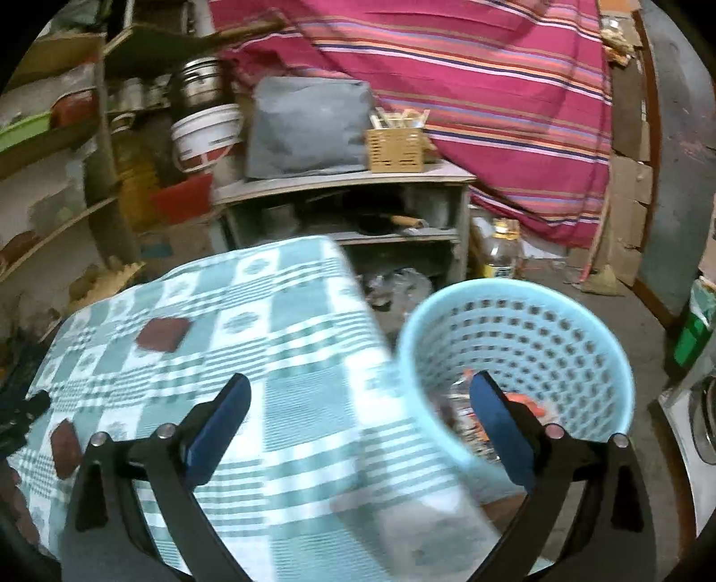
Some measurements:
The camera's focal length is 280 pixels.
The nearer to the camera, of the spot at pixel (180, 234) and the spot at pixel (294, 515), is the spot at pixel (294, 515).
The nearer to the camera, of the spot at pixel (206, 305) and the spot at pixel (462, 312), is the spot at pixel (462, 312).
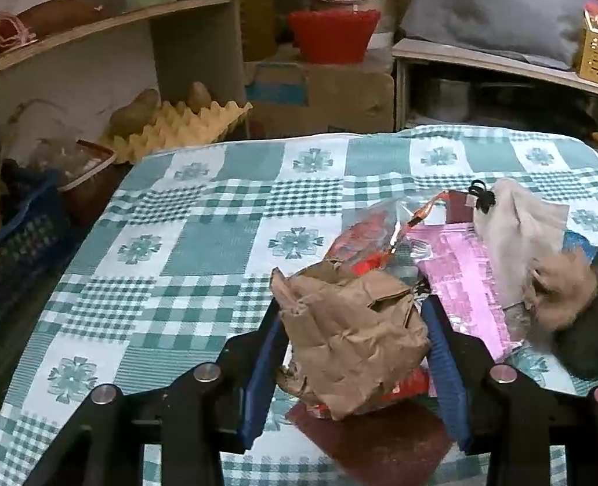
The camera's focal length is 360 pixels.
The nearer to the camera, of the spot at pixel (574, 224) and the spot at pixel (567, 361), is the spot at pixel (567, 361).
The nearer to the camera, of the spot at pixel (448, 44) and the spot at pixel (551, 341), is the spot at pixel (551, 341).
